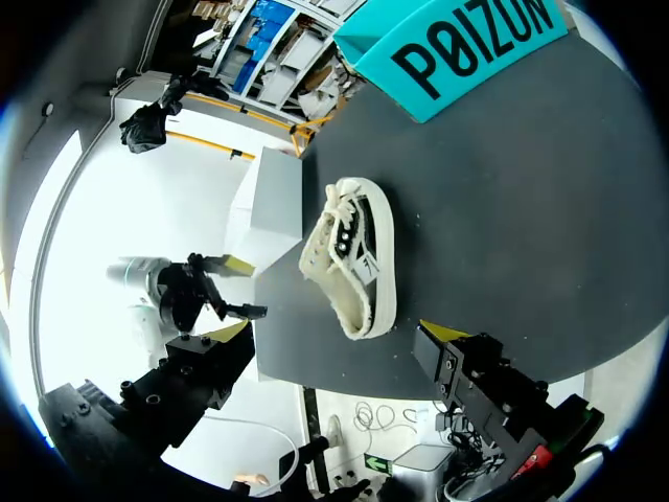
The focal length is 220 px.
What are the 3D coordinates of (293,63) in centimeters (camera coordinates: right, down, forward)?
(-37.9, -170.2, 148.5)

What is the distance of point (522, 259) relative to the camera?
16.9 centimetres

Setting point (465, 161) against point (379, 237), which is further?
point (379, 237)

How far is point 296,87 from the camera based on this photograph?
2.095 meters

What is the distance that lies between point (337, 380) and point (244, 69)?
2.492 meters

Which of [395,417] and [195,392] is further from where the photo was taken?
[395,417]

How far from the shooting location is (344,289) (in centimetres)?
32.4

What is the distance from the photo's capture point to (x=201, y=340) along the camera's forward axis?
0.073 m

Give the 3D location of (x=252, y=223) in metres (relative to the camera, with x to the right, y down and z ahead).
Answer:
(-0.190, -0.056, 0.486)

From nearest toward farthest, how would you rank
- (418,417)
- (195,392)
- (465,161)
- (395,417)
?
1. (195,392)
2. (465,161)
3. (418,417)
4. (395,417)

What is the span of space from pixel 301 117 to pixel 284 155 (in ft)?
6.869

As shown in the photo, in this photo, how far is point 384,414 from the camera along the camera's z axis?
101.8cm

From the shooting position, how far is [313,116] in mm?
2264

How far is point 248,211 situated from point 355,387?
74.6 centimetres

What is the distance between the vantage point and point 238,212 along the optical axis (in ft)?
2.697

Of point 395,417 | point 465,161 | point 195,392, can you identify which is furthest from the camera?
point 395,417

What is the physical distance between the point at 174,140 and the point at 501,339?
2437mm

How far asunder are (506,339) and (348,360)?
260 mm

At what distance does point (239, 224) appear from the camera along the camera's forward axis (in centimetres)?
79.8

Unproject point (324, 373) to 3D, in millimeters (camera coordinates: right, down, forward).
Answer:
(-19, 252, 389)

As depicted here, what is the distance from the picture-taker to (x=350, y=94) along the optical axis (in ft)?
4.945

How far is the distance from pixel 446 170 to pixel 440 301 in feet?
0.575

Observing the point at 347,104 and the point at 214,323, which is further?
the point at 214,323
